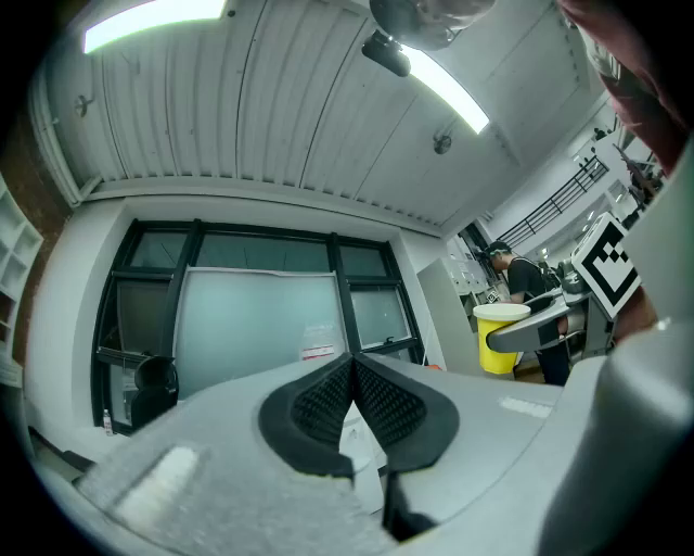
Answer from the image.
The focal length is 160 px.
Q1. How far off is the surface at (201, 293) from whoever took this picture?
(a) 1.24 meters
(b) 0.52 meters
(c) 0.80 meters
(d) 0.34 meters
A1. a

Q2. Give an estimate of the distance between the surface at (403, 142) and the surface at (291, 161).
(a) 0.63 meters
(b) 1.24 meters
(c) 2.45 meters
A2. b

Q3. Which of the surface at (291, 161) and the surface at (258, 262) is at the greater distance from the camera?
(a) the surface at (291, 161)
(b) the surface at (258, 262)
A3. b

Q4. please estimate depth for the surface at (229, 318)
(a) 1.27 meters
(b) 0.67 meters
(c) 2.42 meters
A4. a

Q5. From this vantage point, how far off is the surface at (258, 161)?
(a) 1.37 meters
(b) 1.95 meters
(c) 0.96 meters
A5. a

